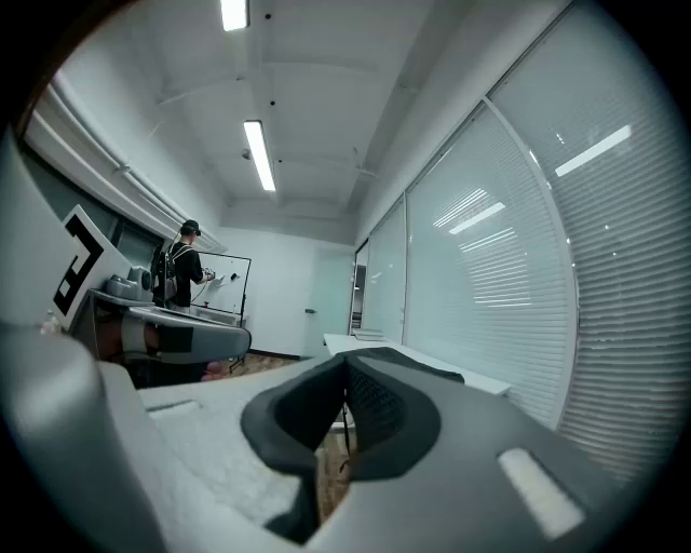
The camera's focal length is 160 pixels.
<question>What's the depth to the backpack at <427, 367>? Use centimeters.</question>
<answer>54.7 cm</answer>
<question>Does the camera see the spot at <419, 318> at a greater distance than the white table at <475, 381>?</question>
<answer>Yes</answer>
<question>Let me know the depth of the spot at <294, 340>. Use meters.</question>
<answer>3.052 m</answer>
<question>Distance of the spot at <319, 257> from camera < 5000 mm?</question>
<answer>Yes</answer>
